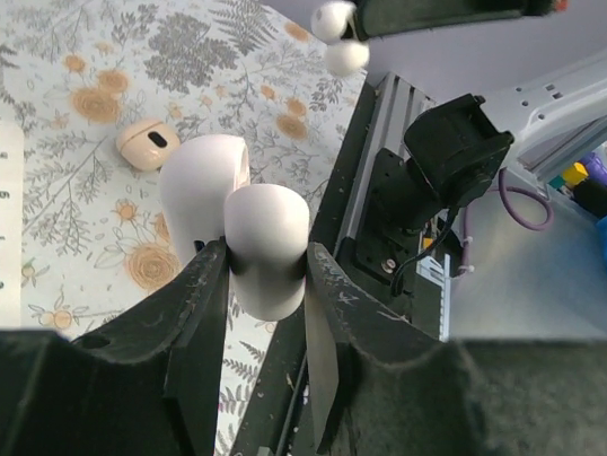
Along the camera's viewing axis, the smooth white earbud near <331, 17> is 17.7 cm out.
